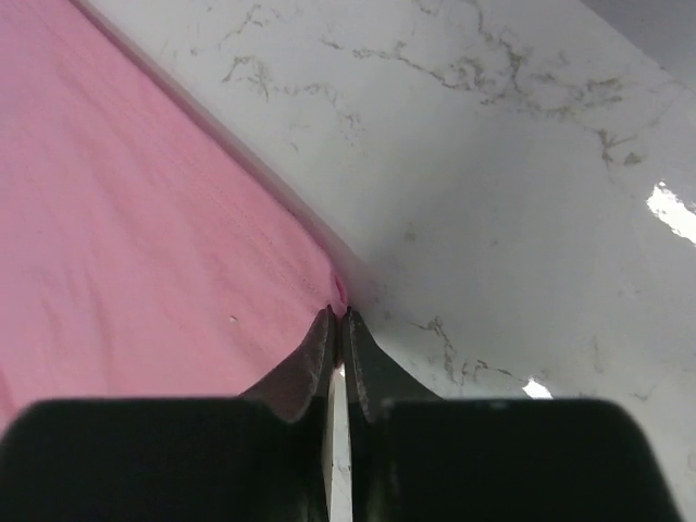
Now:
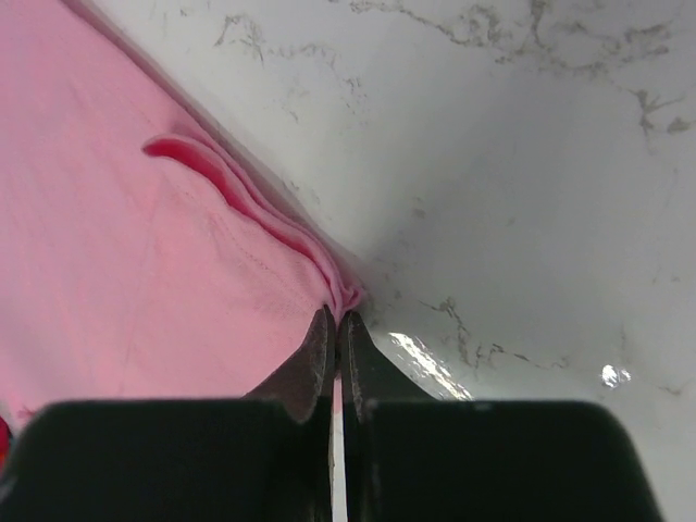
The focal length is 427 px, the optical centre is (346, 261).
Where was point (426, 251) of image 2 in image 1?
[416, 272]
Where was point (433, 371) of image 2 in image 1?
hidden
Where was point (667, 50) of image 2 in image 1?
[620, 98]
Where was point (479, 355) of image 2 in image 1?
[464, 372]
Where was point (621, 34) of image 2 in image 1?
[584, 84]
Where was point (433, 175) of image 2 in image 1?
[424, 201]
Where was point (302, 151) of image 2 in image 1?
[301, 179]
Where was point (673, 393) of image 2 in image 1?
[641, 398]
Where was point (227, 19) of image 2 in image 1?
[236, 59]
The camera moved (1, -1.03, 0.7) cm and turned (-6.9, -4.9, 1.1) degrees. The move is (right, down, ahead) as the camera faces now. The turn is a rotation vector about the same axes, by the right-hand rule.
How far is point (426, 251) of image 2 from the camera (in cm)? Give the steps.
Same point in image 1: (416, 272)
Lens distortion: small
With the camera's turn undone = (416, 272) rotated by (6.9, 4.9, -1.1) degrees = (454, 218)
Parallax in y = 218 - 251 = -33 px
Pixels from centre = 218 - 261 = -43 px
Depth = (focal length * move down - pixels from centre * move ahead) / parallax = (427 * (-1.03) - (-43) * 0.7) / (-33) = (-439.81 - (-30.1)) / (-33) = -409.71 / (-33) = 12.4 cm
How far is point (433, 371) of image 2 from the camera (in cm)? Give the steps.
Same point in image 1: hidden, so can't triangulate
Depth by eye ≈ 14.3 cm
